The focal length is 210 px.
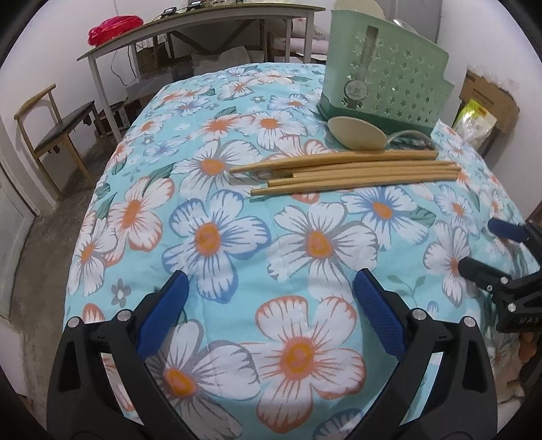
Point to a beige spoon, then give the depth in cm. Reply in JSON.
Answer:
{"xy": [357, 132], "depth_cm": 16.3}

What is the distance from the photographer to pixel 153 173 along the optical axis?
147 mm

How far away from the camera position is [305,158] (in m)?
0.15

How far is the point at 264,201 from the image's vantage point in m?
0.14

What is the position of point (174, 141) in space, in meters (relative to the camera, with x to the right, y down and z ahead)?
(-0.101, -0.077, 0.190)

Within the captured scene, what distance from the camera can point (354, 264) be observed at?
11.2 centimetres

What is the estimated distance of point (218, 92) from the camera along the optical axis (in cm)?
26.7

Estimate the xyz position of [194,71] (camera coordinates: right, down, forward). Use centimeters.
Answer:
(-47.8, -88.6, 99.3)

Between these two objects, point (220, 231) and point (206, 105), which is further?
point (206, 105)

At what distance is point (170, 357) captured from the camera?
0.08 meters

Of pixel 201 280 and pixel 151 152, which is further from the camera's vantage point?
pixel 151 152

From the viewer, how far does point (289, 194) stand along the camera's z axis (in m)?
0.14

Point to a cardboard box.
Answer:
(488, 98)

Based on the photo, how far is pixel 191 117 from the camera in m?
0.22

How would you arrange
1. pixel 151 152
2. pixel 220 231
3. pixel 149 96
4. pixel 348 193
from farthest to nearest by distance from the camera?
pixel 149 96 → pixel 151 152 → pixel 348 193 → pixel 220 231

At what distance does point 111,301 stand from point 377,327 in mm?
149

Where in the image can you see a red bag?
[115, 26]

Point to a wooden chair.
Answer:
[50,132]

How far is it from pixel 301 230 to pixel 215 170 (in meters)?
0.08

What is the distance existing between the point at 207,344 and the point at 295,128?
0.19 meters
